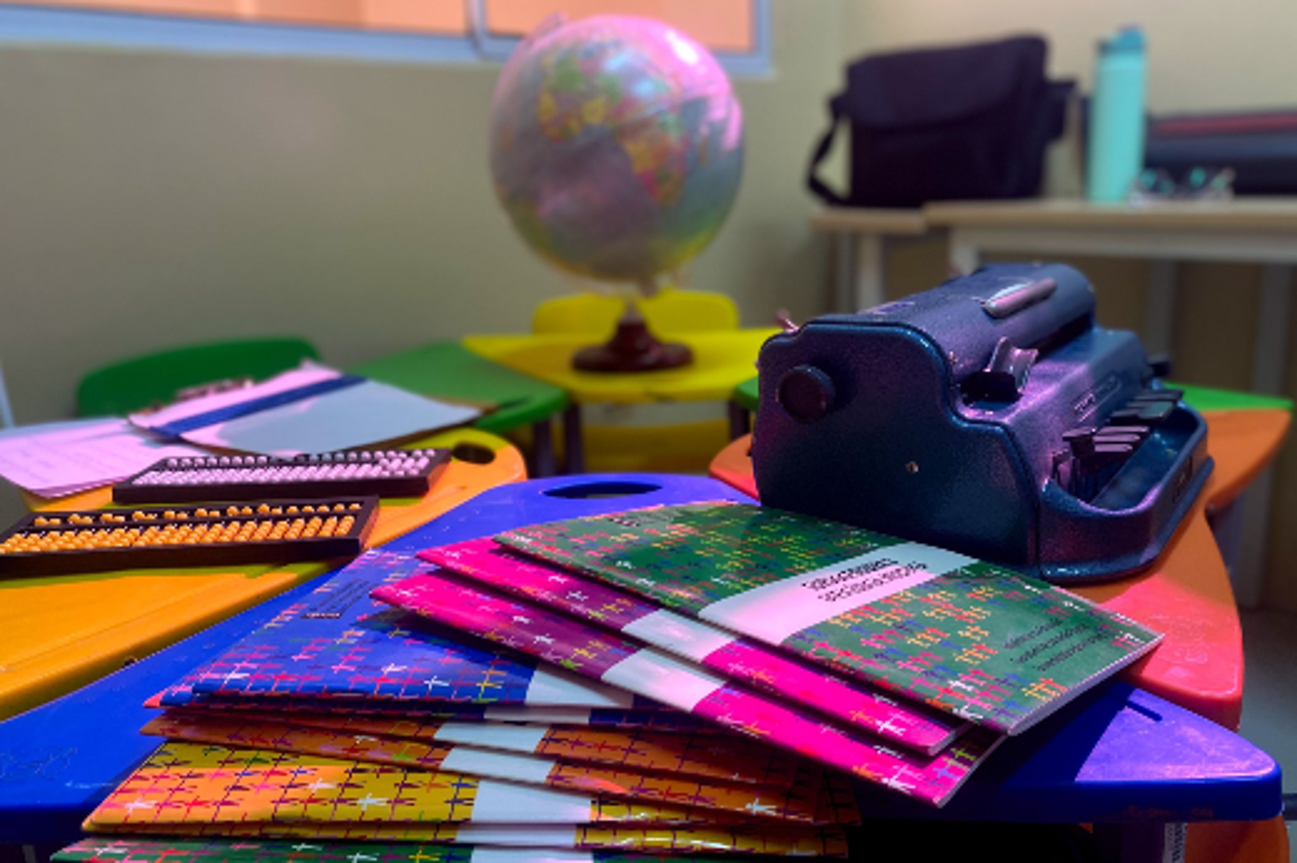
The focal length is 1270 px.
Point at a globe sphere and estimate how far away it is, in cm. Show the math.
Location: (614, 145)
Opposite edges: (572, 23), (657, 275)
Apparent size = sqrt((657 - 572)^2 + (275 - 23)^2) = 266 px
Physical size ≈ 26.0 cm
Depth = focal length * physical size / apparent size = 1270 * 26.0 / 266 = 124.1 cm
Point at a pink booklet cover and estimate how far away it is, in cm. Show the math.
Location: (687, 684)
Opposite edges: (387, 584), (961, 779)
Apparent size = sqrt((961 - 387)^2 + (779 - 584)^2) = 606 px
Physical size ≈ 27.2 cm
Depth = focal length * physical size / apparent size = 1270 * 27.2 / 606 = 57.0 cm
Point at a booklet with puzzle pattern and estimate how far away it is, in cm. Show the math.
Location: (345, 794)
Opposite edges: (120, 784), (744, 819)
Apparent size = sqrt((744 - 120)^2 + (819 - 784)^2) = 625 px
Physical size ≈ 27.2 cm
Depth = focal length * physical size / apparent size = 1270 * 27.2 / 625 = 55.3 cm
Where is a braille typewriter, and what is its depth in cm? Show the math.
Location: (981, 425)
Opposite edges: (761, 390), (1210, 465)
Apparent size = sqrt((1210 - 761)^2 + (465 - 390)^2) = 455 px
Physical size ≈ 25.9 cm
Depth = focal length * physical size / apparent size = 1270 * 25.9 / 455 = 72.3 cm
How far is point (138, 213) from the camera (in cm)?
160.9
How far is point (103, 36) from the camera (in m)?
1.58
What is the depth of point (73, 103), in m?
1.53
